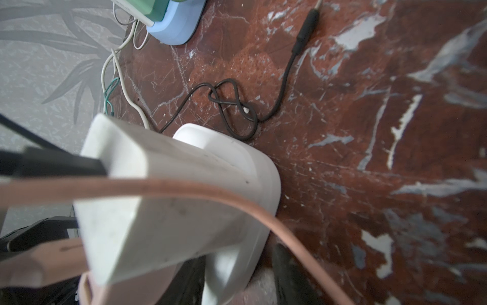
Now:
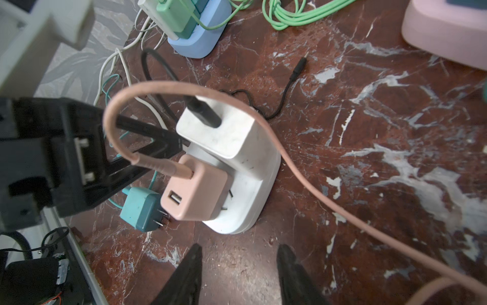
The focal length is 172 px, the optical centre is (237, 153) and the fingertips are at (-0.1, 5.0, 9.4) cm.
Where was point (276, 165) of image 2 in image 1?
[272, 201]
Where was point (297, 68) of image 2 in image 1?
[302, 32]
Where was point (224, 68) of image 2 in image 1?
[209, 51]
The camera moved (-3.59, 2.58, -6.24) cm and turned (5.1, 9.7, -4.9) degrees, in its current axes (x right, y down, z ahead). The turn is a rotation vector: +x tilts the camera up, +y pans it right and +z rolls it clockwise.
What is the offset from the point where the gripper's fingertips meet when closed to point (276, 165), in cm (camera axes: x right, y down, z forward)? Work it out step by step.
Same point in image 1: (272, 201)
Lens distortion: small
Without the rotation = (272, 201) rotated by (-5.1, -9.7, 4.9) degrees = (238, 219)
Parallax in y = 219 - 165 = 54 px
Pixels from centre = 219 - 153 = 66 px
Depth = (focal length * move down - pixels from centre * move ahead) / parallax = (172 * 2.58 - 66 * (-6.24)) / 54 = (443.76 - (-411.84)) / 54 = 855.6 / 54 = 15.8 cm
Right of the camera = (x - centre x) * depth / focal length = (276 - 237) * 15.8 / 172 = 3.6 cm
Down from the camera = (y - centre y) * depth / focal length = (165 - 153) * 15.8 / 172 = 1.1 cm
Offset = (right, down, depth) - fingertips = (3.6, 1.1, 15.8) - (-0.1, 5.0, 9.4) = (3.7, -3.9, 6.4) cm
Between the fingers? no
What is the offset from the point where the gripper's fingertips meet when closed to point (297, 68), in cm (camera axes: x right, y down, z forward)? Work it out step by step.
Same point in image 1: (302, 32)
Lens distortion: small
Without the rotation = (302, 32) rotated by (-5.1, -9.7, 4.9) degrees = (276, 63)
Parallax in x = 276 - 297 = -21 px
Pixels from centre = 276 - 237 = 39 px
Depth = (focal length * move right - pixels from centre * move ahead) / parallax = (172 * (-3.59) - 39 * (-6.24)) / (-21) = (-617.48 - (-243.36)) / (-21) = -374.12 / (-21) = 17.8 cm
Right of the camera ~ 6.2 cm
Down from the camera ~ -8.2 cm
Offset = (right, down, depth) - fingertips = (6.2, -8.2, 17.8) - (-0.1, 5.0, 9.4) = (6.3, -13.2, 8.4) cm
Between the fingers? no
